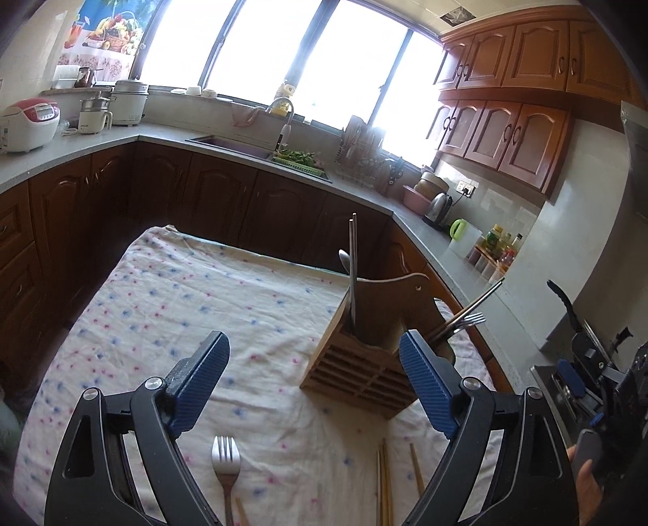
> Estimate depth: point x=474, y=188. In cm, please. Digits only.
134.6
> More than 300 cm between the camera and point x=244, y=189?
No.
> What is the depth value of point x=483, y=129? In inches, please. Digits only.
37.8
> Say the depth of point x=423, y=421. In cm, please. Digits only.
30.0
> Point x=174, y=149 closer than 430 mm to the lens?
No.
